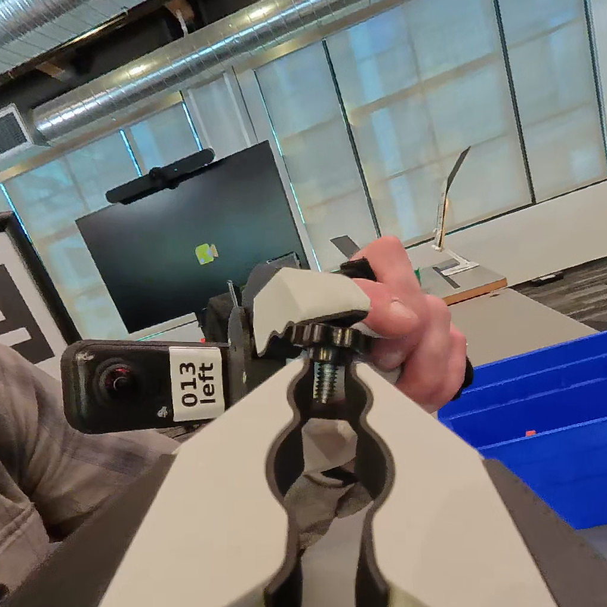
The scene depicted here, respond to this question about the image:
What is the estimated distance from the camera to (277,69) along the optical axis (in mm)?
5241

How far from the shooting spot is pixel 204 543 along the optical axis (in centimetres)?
7.0

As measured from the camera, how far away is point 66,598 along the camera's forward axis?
0.06 meters

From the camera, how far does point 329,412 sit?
13.6 centimetres

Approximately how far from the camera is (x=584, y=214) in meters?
4.82

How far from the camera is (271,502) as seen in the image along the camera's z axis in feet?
0.26

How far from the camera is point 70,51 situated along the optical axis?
15.751 feet

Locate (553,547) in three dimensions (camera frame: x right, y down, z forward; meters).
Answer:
(0.040, 0.039, 0.067)

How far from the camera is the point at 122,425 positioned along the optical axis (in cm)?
23.3

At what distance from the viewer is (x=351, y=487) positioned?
0.35 meters
